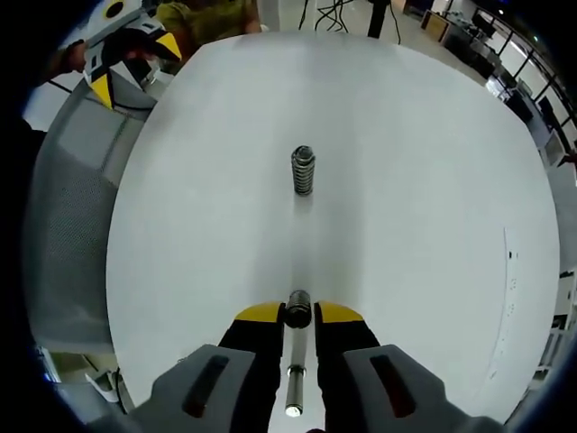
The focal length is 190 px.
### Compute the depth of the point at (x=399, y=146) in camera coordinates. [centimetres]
Its depth is about 18.2 centimetres.

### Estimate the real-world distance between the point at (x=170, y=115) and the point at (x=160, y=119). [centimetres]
Looks like 2.4 centimetres.

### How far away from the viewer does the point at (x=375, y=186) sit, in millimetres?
It's about 171 millimetres away.

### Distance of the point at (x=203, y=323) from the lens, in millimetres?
144 millimetres or so.

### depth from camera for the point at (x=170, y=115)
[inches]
Depth: 8.2 inches.

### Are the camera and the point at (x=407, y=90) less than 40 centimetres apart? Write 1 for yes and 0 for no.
1

